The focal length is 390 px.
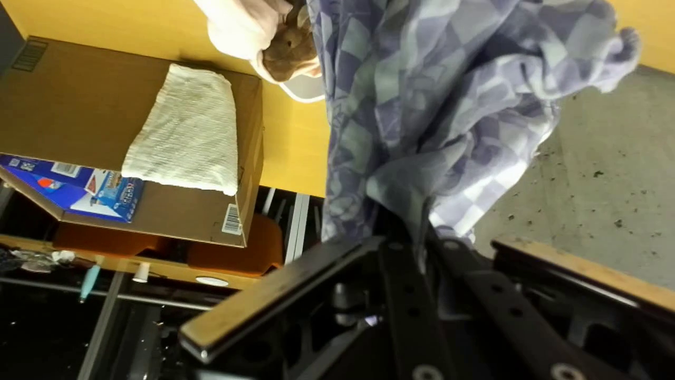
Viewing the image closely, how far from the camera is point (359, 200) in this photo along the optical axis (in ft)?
0.485

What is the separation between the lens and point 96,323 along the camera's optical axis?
2.636m

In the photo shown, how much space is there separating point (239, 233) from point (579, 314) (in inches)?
36.29

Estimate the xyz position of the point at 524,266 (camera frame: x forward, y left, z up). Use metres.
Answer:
(0.116, -0.056, -0.022)

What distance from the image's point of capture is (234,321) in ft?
0.294

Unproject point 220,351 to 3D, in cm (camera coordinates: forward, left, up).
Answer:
(8.1, 2.5, -3.4)

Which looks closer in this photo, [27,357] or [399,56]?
[399,56]

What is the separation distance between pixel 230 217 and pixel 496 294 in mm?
938

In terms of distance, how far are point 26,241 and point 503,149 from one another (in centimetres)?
300.0

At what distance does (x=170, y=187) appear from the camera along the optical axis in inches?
38.75

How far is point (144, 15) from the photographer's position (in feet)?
2.284

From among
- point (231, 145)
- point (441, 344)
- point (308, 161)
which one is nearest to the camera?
point (441, 344)

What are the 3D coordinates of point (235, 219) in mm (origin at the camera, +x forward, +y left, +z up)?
(979, 258, -71)

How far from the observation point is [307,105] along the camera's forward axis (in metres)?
0.854

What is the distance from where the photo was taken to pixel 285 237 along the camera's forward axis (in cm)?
255.6

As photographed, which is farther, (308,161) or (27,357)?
(27,357)

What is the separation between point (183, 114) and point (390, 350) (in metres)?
0.710

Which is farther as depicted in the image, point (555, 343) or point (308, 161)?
point (308, 161)

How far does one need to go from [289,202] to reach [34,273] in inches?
73.25

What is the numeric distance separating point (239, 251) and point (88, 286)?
110.7 centimetres

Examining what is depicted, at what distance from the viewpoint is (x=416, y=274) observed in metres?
0.104

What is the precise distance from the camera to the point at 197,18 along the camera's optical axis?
687 millimetres

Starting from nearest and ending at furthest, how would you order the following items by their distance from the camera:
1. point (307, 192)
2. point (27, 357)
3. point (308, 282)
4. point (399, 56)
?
point (308, 282)
point (399, 56)
point (307, 192)
point (27, 357)
